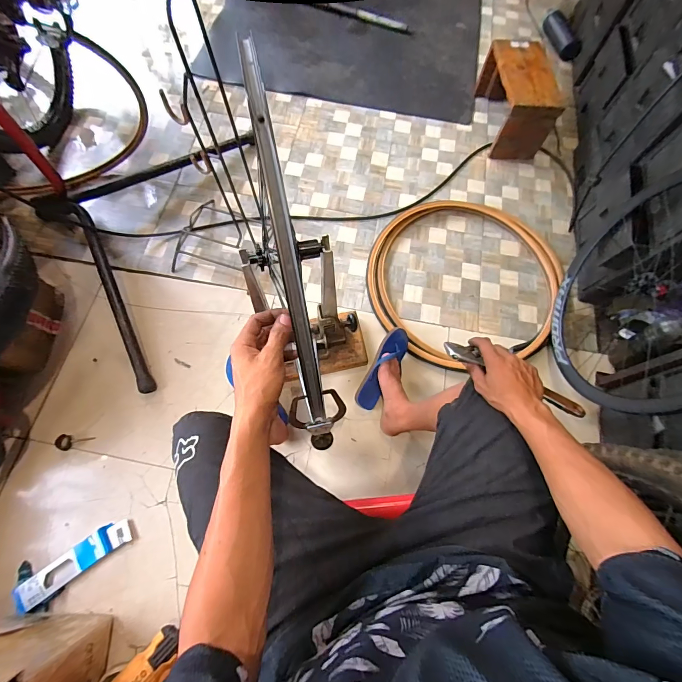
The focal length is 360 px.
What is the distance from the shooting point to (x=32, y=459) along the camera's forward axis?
3.306 feet

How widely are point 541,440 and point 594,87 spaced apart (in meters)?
1.696

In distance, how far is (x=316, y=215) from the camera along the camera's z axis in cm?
135.6

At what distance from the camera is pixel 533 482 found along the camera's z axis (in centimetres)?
52.4

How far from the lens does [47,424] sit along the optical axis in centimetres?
104.5

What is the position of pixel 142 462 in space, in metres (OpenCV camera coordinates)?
(-0.555, 0.339, 0.998)

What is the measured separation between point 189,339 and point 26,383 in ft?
1.609

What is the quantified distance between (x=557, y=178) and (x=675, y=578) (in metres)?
1.548

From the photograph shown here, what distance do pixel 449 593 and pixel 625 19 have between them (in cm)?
199.7

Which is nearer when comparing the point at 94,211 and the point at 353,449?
the point at 353,449

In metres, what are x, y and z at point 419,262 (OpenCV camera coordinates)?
(0.283, -0.281, 1.277)

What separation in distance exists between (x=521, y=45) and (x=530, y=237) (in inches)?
30.36

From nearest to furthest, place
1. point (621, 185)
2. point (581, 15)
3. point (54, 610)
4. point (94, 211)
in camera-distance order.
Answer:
point (54, 610) → point (621, 185) → point (94, 211) → point (581, 15)

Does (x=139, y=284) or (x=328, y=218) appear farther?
(x=328, y=218)

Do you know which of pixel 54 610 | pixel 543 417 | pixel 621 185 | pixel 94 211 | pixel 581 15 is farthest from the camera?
pixel 581 15

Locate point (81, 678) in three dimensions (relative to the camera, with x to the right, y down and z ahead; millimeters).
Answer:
(-552, 720, 760)

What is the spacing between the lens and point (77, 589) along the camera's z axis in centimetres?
89.8

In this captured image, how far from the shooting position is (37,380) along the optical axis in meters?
1.091

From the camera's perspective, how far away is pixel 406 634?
34.7cm

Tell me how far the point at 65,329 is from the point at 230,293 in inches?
21.47

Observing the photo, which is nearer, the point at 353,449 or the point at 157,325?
the point at 353,449

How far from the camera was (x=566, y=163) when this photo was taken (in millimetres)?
1489

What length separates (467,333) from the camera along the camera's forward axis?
1.181 m
